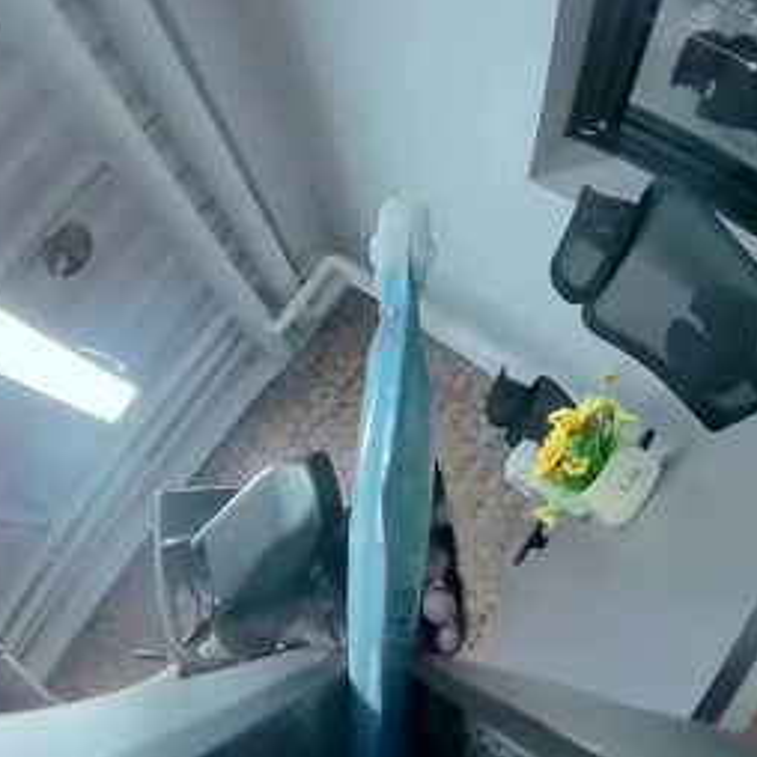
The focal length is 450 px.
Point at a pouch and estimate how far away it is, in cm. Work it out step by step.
Position in the image: (382, 523)
Opposite edges: (350, 550), (427, 555)
Size in pixels = √((427 - 350)² + (555 - 550)²) = 77 px
Physical size ≈ 1.5 cm
Depth = focal length × physical size / size in pixels = 450 × 1.5 / 77 = 8.8 cm
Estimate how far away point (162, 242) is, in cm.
207.2
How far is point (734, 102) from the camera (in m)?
1.16
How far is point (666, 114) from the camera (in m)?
1.22
